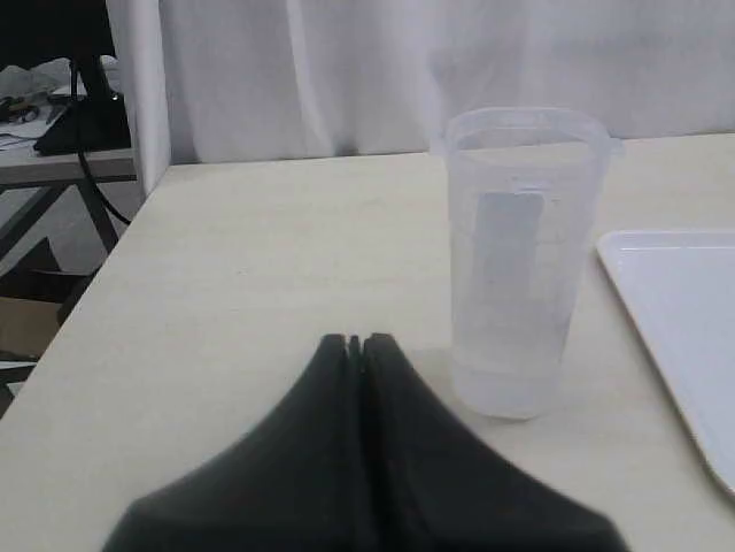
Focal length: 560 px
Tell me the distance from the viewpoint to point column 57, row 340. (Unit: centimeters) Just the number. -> 42.8
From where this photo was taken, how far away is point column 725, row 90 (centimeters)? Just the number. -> 65.1
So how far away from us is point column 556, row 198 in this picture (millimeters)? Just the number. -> 250
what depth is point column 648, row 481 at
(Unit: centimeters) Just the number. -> 29.6
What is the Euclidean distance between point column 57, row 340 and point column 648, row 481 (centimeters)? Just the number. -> 40.3
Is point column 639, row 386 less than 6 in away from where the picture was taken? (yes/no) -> no
